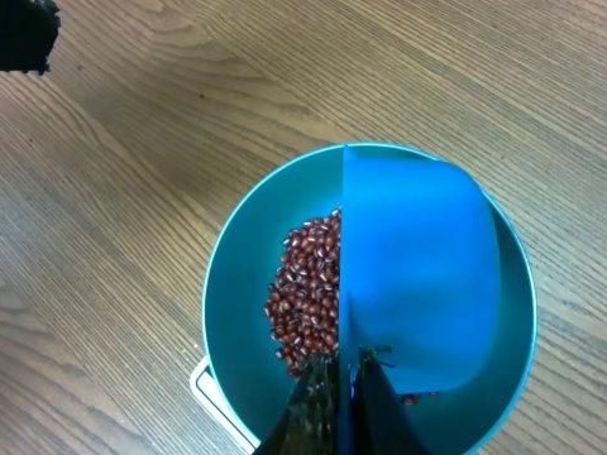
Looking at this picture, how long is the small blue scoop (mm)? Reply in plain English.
Along its longest axis, the small blue scoop measures 72 millimetres.
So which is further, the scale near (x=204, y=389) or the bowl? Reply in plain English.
Of the scale near (x=204, y=389) and the bowl, the more remote from the camera is the scale.
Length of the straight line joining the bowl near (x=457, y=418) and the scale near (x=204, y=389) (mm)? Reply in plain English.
The distance of the bowl near (x=457, y=418) from the scale near (x=204, y=389) is about 186 millimetres.
